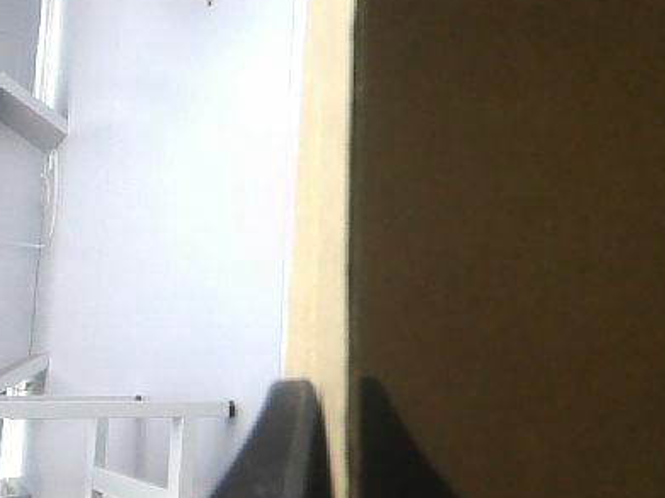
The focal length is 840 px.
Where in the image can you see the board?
[599, 276]

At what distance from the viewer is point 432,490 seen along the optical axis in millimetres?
87

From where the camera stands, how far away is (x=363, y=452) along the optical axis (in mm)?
95

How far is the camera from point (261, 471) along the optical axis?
91 mm

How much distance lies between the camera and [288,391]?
111mm

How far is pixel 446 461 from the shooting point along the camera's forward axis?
16.7 cm
